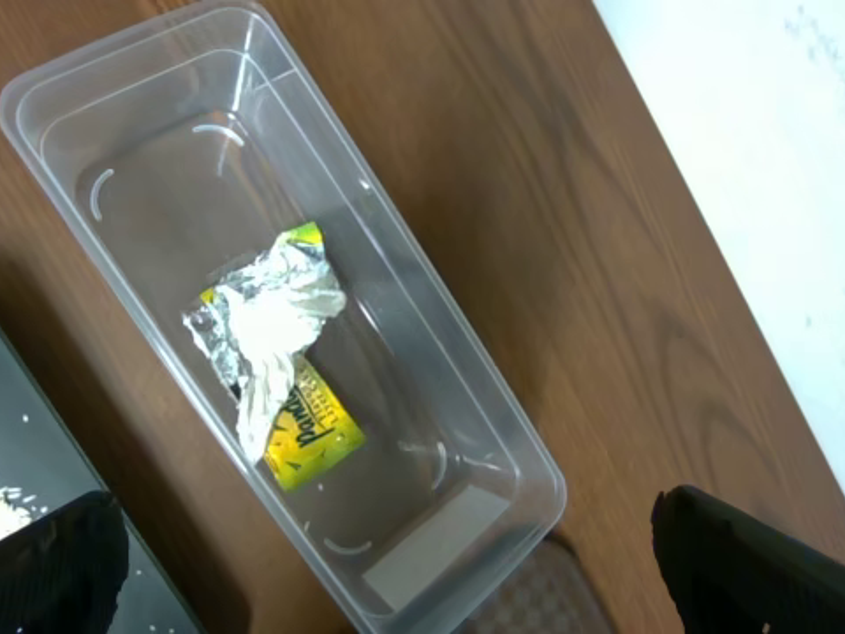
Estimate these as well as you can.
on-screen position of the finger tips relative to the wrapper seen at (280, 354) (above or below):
below
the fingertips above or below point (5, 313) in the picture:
below
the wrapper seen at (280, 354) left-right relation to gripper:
left
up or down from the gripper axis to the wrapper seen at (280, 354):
down
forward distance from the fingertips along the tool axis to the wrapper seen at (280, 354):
0.202 m
